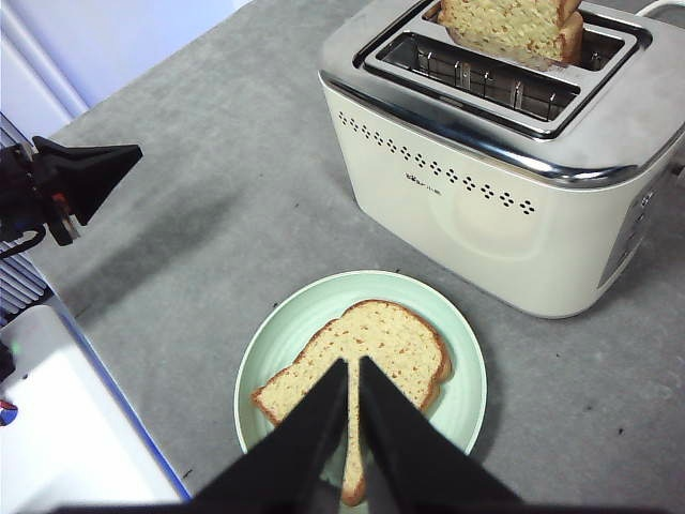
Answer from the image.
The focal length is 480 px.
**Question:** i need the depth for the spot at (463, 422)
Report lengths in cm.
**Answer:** 36.8cm

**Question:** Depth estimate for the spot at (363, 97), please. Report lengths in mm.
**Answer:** 337mm

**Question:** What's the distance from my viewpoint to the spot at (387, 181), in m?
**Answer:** 0.393m

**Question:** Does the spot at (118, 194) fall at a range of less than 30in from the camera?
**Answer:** Yes

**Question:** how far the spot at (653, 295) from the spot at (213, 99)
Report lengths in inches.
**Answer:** 23.0in

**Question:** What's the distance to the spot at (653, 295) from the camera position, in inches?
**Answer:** 15.7in

